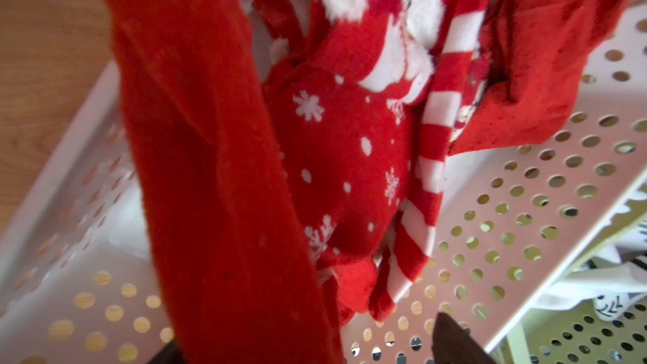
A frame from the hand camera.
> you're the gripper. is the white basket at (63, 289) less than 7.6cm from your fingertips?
no
